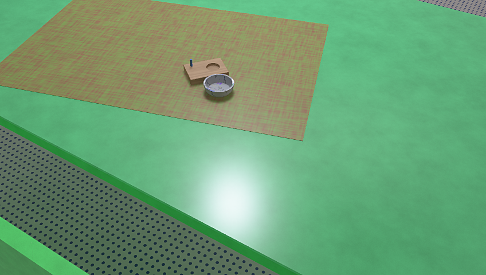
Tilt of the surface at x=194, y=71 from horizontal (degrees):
0
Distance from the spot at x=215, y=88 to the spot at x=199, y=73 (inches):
2
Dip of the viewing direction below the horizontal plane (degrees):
44
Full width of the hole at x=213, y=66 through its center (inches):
1
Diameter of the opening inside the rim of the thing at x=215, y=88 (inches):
2
